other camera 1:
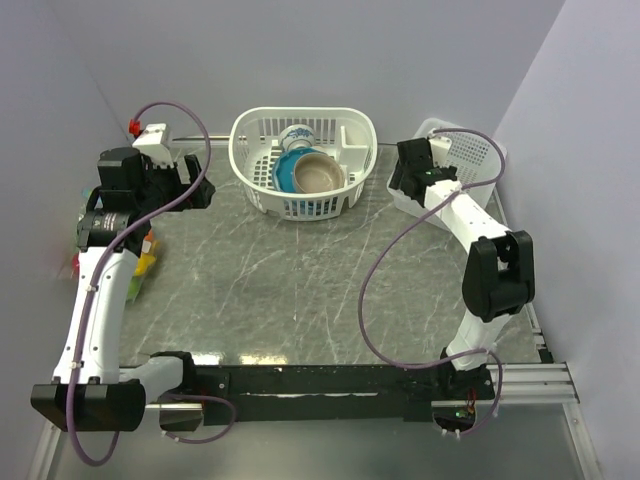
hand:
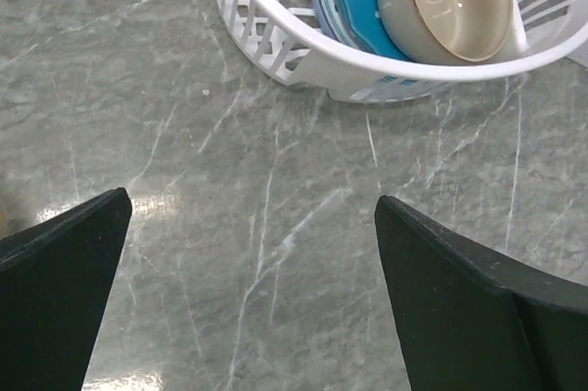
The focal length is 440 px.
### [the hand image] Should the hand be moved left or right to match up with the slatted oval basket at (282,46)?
My answer: right.

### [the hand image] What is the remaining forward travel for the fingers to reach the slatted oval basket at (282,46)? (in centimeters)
Something like 24.6 cm.

